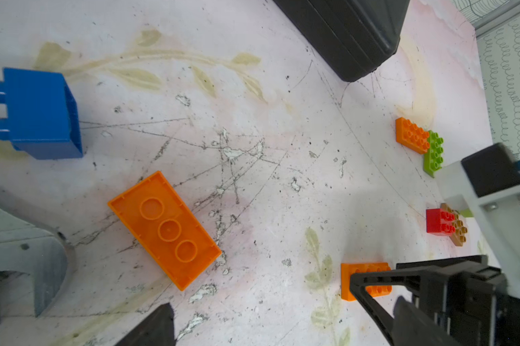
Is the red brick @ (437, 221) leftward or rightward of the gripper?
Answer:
right
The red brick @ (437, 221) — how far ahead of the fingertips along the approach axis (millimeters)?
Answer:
201 mm
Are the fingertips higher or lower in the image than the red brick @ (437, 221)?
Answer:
lower
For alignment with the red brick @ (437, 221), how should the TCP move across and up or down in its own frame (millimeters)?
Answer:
right by 213 mm / down by 94 mm
